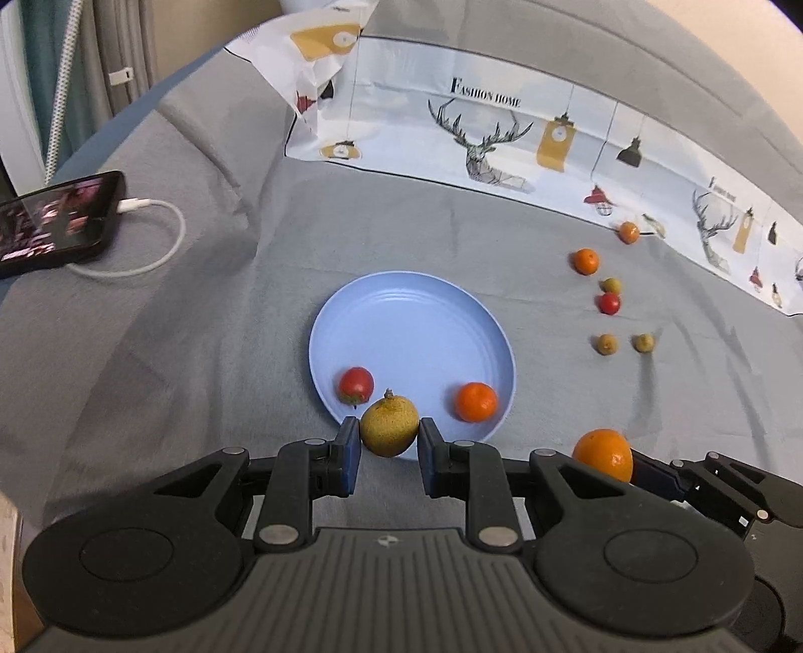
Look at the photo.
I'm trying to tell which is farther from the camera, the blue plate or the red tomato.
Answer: Comparing how far the blue plate and the red tomato are from the camera, the farther is the red tomato.
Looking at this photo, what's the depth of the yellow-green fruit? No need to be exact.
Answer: The yellow-green fruit appears at a camera distance of 14 centimeters.
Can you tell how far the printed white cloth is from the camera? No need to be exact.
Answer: The estimated depth of the printed white cloth from the camera is 60 centimeters.
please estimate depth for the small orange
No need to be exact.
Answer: The estimated depth of the small orange from the camera is 33 centimeters.
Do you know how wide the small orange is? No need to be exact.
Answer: A gripper closing on the small orange needs an opening of about 4 centimeters.
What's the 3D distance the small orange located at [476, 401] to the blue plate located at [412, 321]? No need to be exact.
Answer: The small orange and the blue plate sit about 11 centimeters from each other.
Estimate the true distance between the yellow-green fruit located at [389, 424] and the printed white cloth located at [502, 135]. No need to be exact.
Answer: Measured in 3D, the distance from the yellow-green fruit to the printed white cloth is 64 centimeters.
